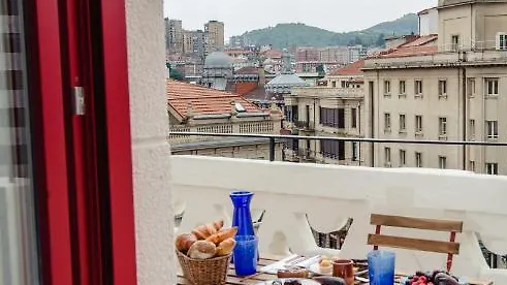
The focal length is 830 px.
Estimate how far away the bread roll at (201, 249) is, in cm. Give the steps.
Endpoints: (188, 250), (216, 250)
Real size ≈ 9.3 cm
Size in the image = 216 - 188 = 28 px
Distance = focal length * real size / size in the image = 830 * 9.3 / 28 = 275.7 cm
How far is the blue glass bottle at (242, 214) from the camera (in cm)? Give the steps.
Endpoints: (241, 191), (243, 237)
Real size ≈ 15.8 cm
Size in the image = sqrt((243 - 241)^2 + (237 - 191)^2) = 46 px
Distance = focal length * real size / size in the image = 830 * 15.8 / 46 = 285.1 cm
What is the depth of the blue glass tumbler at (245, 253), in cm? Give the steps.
Endpoints: (245, 235), (245, 277)
Real size ≈ 14.4 cm
Size in the image = 277 - 235 = 42 px
Distance = focal length * real size / size in the image = 830 * 14.4 / 42 = 284.6 cm
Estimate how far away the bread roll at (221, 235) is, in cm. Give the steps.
Endpoints: (207, 238), (235, 234)
Real size ≈ 9.4 cm
Size in the image = sqrt((235 - 207)^2 + (238 - 234)^2) = 28 px
Distance = focal length * real size / size in the image = 830 * 9.4 / 28 = 278.6 cm
